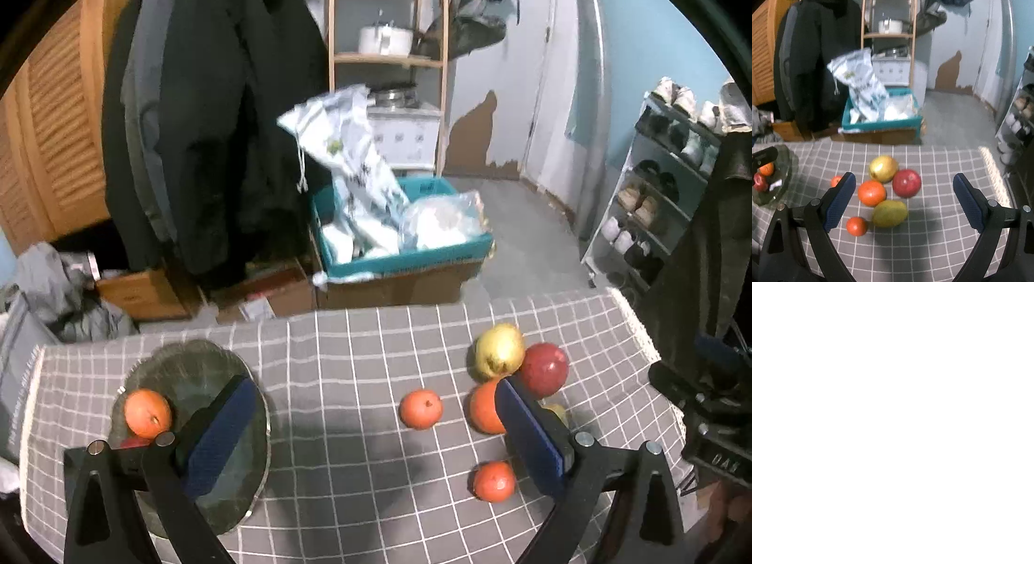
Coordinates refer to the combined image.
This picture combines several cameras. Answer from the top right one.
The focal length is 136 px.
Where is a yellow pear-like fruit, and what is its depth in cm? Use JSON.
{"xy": [883, 169], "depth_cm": 30.8}
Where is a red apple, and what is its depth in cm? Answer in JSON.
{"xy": [906, 183], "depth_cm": 29.2}
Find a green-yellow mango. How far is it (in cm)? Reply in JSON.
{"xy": [890, 213], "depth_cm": 23.9}
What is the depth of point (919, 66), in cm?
99.8
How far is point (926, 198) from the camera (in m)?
0.32
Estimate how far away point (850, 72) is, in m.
0.50
